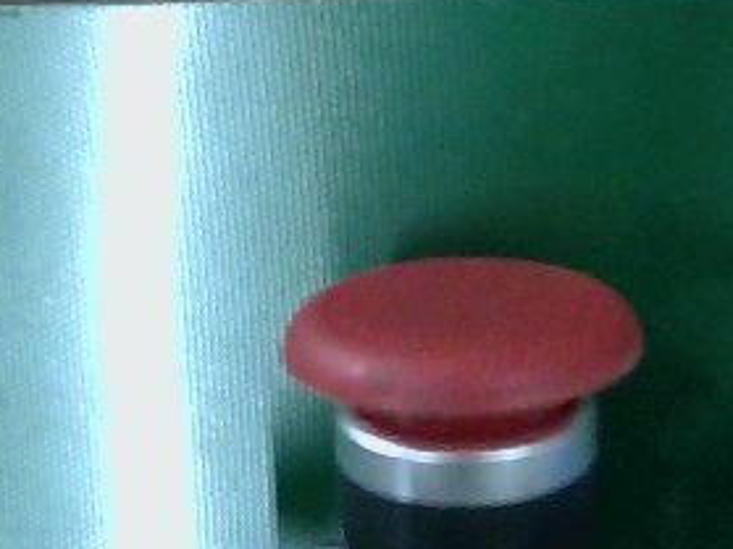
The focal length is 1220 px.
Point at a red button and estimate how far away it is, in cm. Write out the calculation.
Pixel: (450, 353)
Edge pixels: (285, 353), (639, 353)
Size in the image = 639 − 285 = 354 px
Real size ≈ 3.9 cm
Depth = focal length × real size ÷ size in the image = 1220 × 3.9 ÷ 354 = 13.4 cm
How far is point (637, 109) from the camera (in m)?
0.15
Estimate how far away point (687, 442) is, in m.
0.15
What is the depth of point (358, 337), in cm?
13.3
